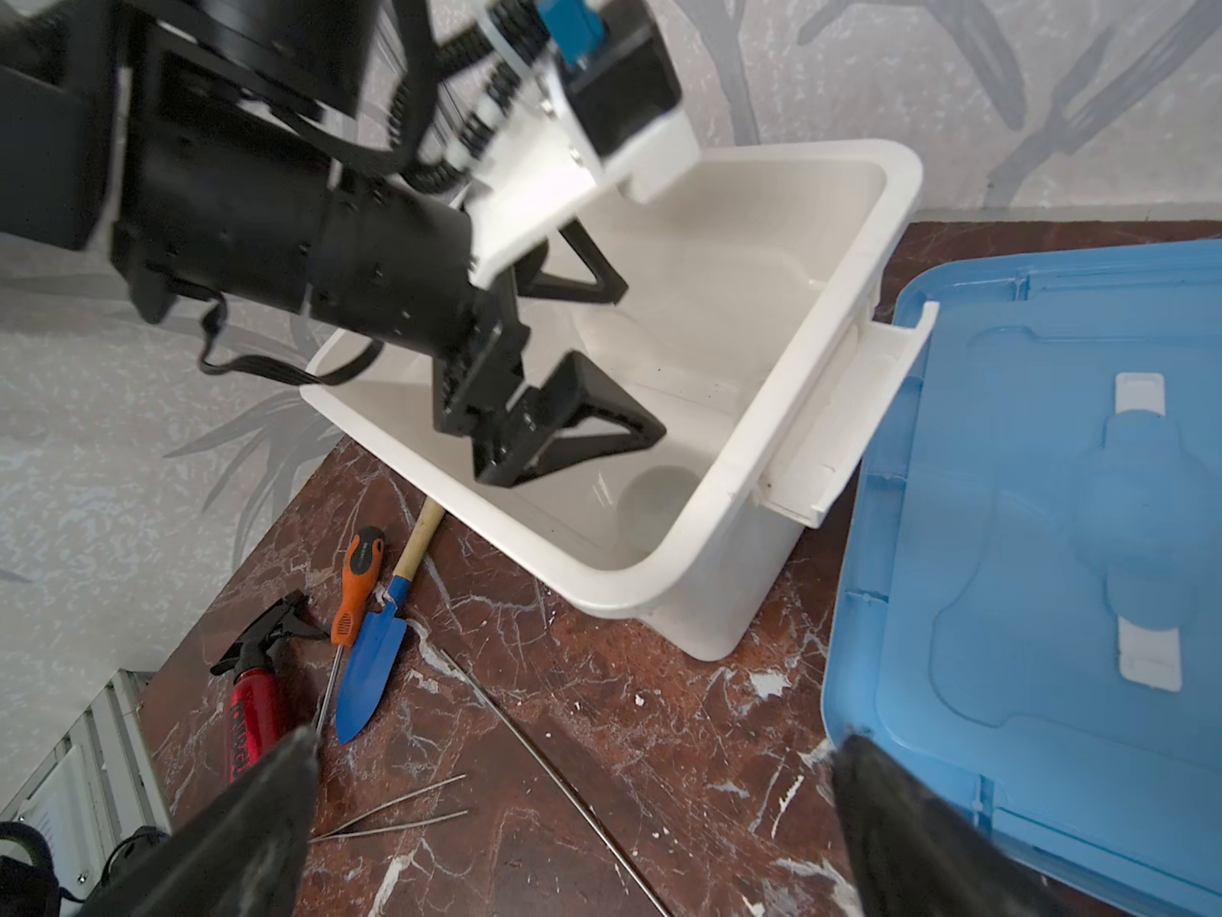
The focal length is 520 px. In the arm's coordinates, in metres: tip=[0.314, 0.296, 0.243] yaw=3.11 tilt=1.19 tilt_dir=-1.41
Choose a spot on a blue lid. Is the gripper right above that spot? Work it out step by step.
Blue lid: at (1078, 628)
Where the gripper would land: (768, 849)
Gap right in the picture ≈ 0.164 m
Gap up in the picture ≈ 0.074 m
Picture right, in the arm's axes = (cos(yaw), sin(yaw)) = (cos(3.11), sin(3.11)) = (-1.000, 0.032)
Picture up, in the arm's axes = (-sin(yaw), cos(yaw)) = (-0.032, -1.000)
Move = gap right × picture right + gap up × picture up = 0.164 × (-1.000, 0.032) + 0.074 × (-0.032, -1.000) = (-0.166, -0.069) m
New position = tip + move = (0.314, 0.296) + (-0.166, -0.069) = (0.148, 0.227) m
Length of the move = √((-0.166)² + (-0.069)²) = 0.180 m
Lined up (within 0.02 m)? 0.180 ≥ 0.02, so no
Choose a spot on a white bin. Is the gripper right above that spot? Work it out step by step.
White bin: at (797, 393)
Where the gripper would land: (768, 849)
Gap right in the picture ≈ 0.065 m
Gap up in the picture ≈ 0.114 m
Picture right, in the arm's axes = (cos(yaw), sin(yaw)) = (cos(3.11), sin(3.11)) = (-1.000, 0.032)
Picture up, in the arm's axes = (-sin(yaw), cos(yaw)) = (-0.032, -1.000)
Move = gap right × picture right + gap up × picture up = 0.065 × (-1.000, 0.032) + 0.114 × (-0.032, -1.000) = (-0.069, -0.112) m
New position = tip + move = (0.314, 0.296) + (-0.069, -0.112) = (0.245, 0.184) m
Length of the move = √((-0.069)² + (-0.112)²) = 0.132 m
Lined up (within 0.02 m)? 0.132 ≥ 0.02, so no
